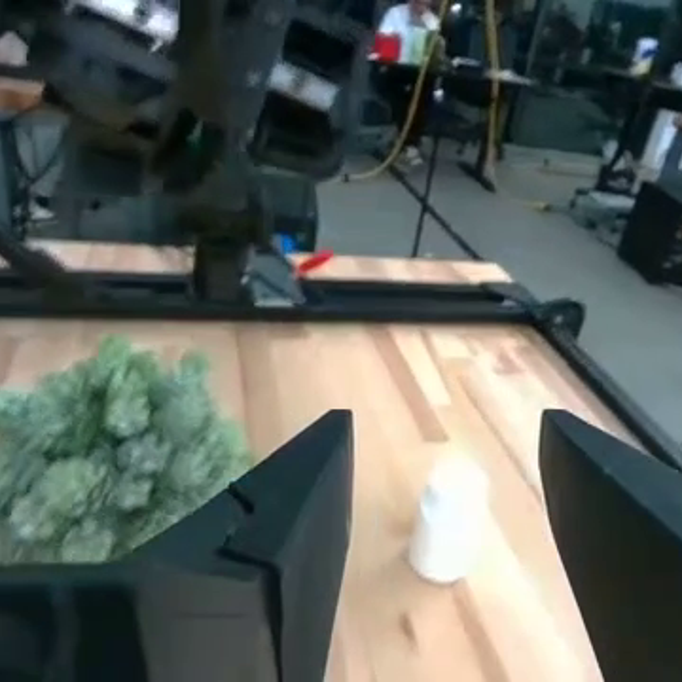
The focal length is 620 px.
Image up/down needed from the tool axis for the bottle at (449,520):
down
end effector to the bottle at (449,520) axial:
218 mm
